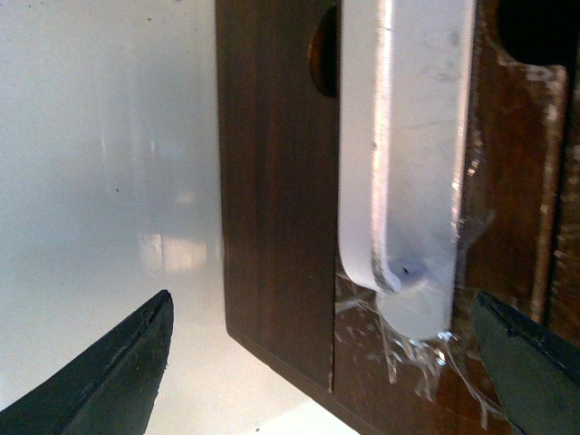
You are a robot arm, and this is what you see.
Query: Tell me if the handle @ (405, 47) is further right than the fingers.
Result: Yes.
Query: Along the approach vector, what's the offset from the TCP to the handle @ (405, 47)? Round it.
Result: 2 in along the approach axis.
